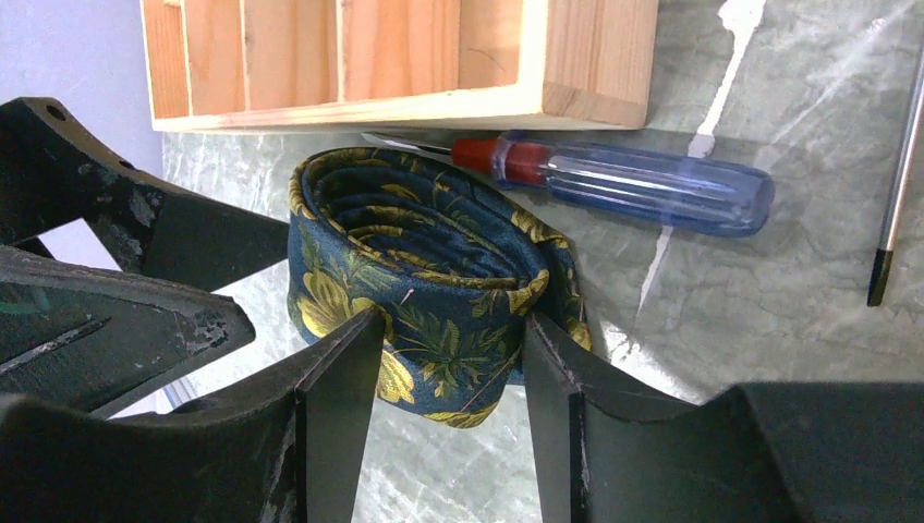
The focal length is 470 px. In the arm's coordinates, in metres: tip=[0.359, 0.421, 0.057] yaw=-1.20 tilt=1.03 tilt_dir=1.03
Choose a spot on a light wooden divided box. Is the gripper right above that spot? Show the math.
Light wooden divided box: at (436, 107)
Where the gripper would land: (452, 318)
Error right in the picture ≈ 0.011 m, after correcting for the viewing angle (in raw pixels, the point is left of the landing spot)
Error up in the picture ≈ 0.060 m
Picture right, in the arm's axes = (cos(yaw), sin(yaw)) = (cos(-1.20), sin(-1.20)) = (0.362, -0.932)
Picture up, in the arm's axes = (-sin(yaw), cos(yaw)) = (0.932, 0.362)
Move = error right × picture right + error up × picture up = 0.011 × (0.362, -0.932) + 0.060 × (0.932, 0.362) = (0.060, 0.011) m
New position = tip + move = (0.359, 0.421) + (0.060, 0.011) = (0.419, 0.432) m
Length of the move = √(0.060² + 0.011²) = 0.061 m
Lined up (within 0.02 m)? 0.061 ≥ 0.02, so no
